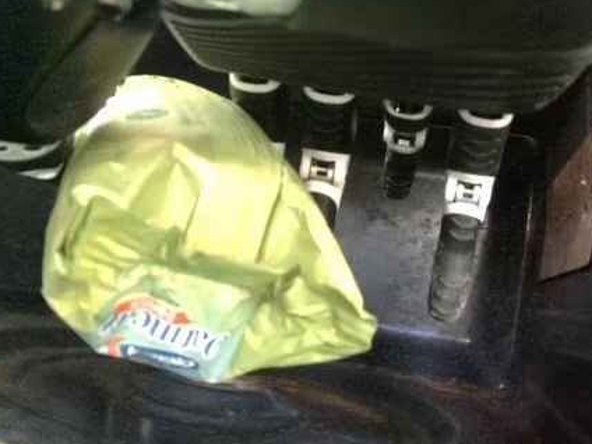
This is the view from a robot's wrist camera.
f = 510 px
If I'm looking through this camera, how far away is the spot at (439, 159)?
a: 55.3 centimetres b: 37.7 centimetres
b: 37.7 centimetres
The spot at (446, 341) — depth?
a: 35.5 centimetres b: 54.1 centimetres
a: 35.5 centimetres
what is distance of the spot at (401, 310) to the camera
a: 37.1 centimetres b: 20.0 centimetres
a: 37.1 centimetres
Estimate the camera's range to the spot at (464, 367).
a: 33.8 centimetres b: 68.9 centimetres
a: 33.8 centimetres
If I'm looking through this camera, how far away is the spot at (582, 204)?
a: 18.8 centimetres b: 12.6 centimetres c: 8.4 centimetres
a: 18.8 centimetres
